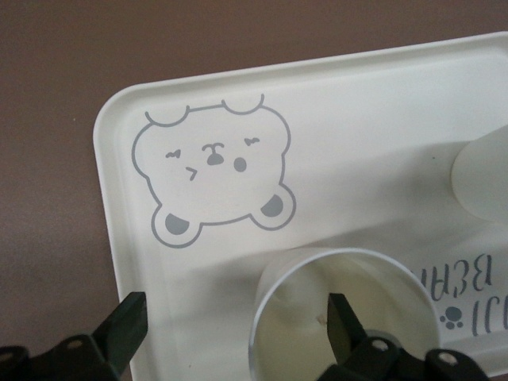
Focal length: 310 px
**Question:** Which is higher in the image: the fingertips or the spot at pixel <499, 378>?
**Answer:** In the image, the fingertips appear higher than the spot at pixel <499, 378>.

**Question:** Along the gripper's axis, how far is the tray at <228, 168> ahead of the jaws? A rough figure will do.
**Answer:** Ignoring sideways offset, the tray at <228, 168> is ahead of the fingertips along the approach axis by 0.04 meters.

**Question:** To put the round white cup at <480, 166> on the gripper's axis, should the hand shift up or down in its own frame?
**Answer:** For pointing at the round white cup at <480, 166>, the required vertical shift in the gripper's frame is up.

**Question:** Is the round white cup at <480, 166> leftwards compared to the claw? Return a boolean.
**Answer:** false

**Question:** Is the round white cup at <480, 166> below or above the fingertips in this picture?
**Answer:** In the picture, the round white cup at <480, 166> is above the fingertips.

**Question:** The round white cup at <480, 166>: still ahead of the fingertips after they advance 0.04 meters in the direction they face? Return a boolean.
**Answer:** false

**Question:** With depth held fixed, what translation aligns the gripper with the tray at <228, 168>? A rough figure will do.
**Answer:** Before approaching the tray at <228, 168>, the arm must first move 0.01 meters to the left and 0.08 meters up.

